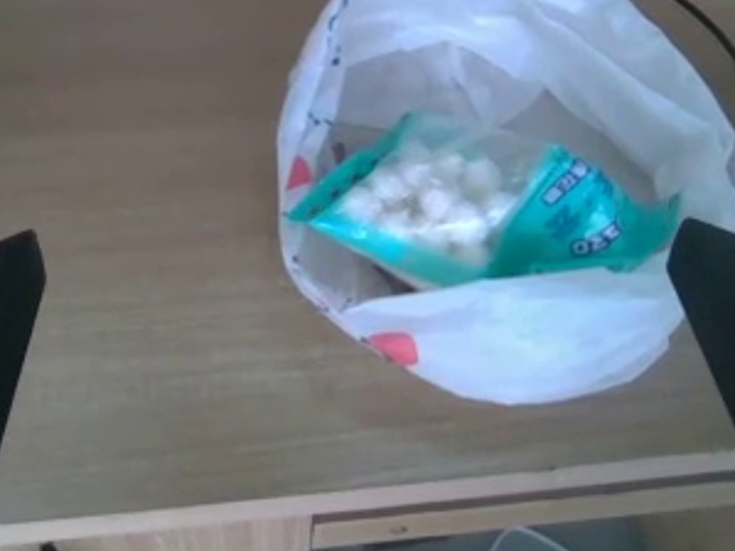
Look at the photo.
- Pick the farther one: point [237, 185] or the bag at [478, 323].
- Point [237, 185].
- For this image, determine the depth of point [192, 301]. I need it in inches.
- Approx. 18 in.
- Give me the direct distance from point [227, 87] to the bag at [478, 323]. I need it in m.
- Approx. 0.28 m.
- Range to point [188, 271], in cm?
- Approx. 47 cm.
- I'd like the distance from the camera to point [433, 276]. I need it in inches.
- Approx. 17 in.
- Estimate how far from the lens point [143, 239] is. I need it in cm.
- Approx. 48 cm.
